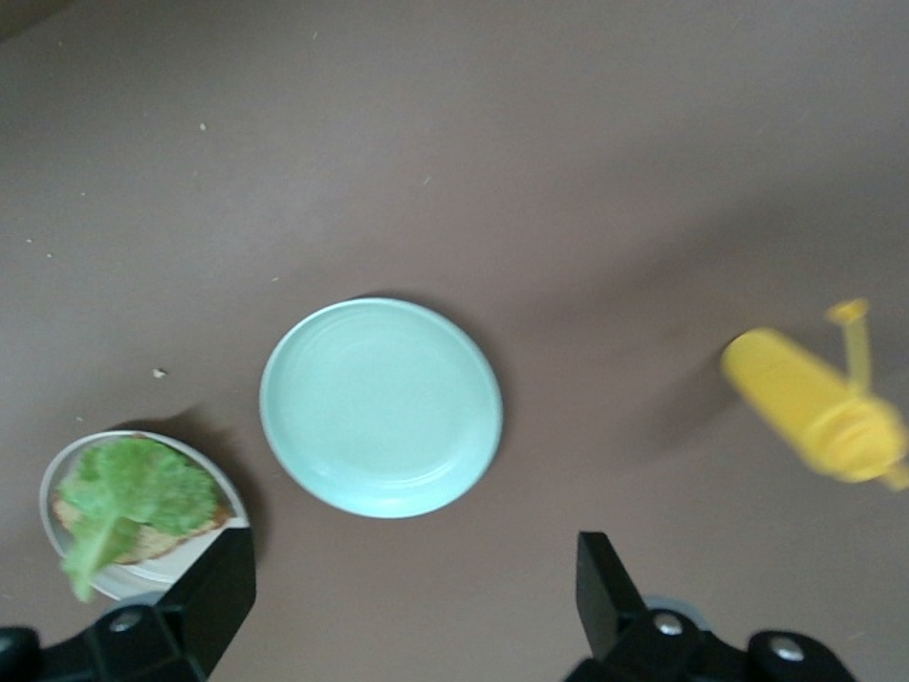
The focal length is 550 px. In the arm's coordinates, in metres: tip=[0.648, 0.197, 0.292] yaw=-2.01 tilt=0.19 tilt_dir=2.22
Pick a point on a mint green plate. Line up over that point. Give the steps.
Mint green plate: pixel (379, 401)
Going straight down, the gripper lands at: (472, 314)
Gap right in the image ≈ -0.079 m
Gap up in the image ≈ -0.076 m
Image right, in the arm's axes = (cos(yaw), sin(yaw)) = (cos(-2.01), sin(-2.01)) = (-0.425, -0.905)
Image up, in the arm's axes = (-sin(yaw), cos(yaw)) = (0.905, -0.425)
Move = gap right · image right + gap up · image up = -0.079 · (-0.425, -0.905) + (-0.076) · (0.905, -0.425) = (-0.035, 0.104) m
New position = tip + move = (0.648, 0.197) + (-0.035, 0.104) = (0.613, 0.301) m
Distance to move = √((-0.035)² + 0.104²) = 0.110 m
Lined up to begin with (within 0.02 m)? 0.110 ≥ 0.02, so no
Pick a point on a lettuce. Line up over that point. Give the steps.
Lettuce: pixel (128, 483)
Going straight down, the gripper lands at: (472, 314)
Gap right in the image ≈ -0.287 m
Gap up in the image ≈ -0.135 m
Image right, in the arm's axes = (cos(yaw), sin(yaw)) = (cos(-2.01), sin(-2.01)) = (-0.425, -0.905)
Image up, in the arm's axes = (-sin(yaw), cos(yaw)) = (0.905, -0.425)
Move = gap right · image right + gap up · image up = -0.287 · (-0.425, -0.905) + (-0.135) · (0.905, -0.425) = (0.000, 0.317) m
New position = tip + move = (0.648, 0.197) + (0.000, 0.317) = (0.648, 0.514) m
Distance to move = √(0.000² + 0.317²) = 0.317 m
Lined up to begin with (within 0.02 m)? 0.317 ≥ 0.02, so no
